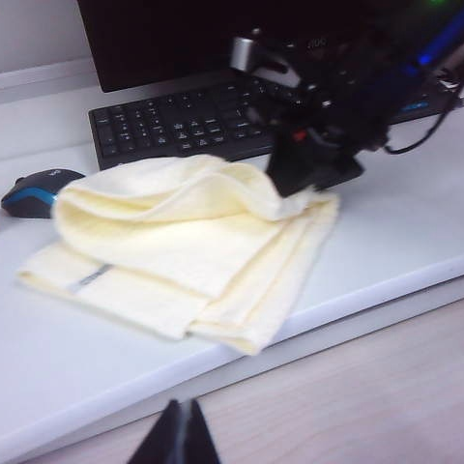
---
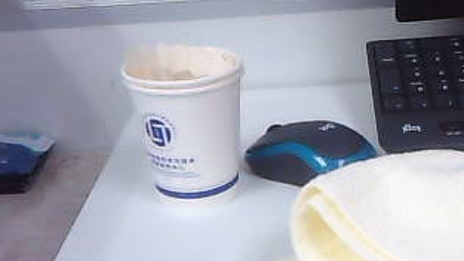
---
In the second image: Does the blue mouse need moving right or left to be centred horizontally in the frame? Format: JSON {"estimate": "left"}
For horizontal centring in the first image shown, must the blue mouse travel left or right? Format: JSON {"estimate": "right"}
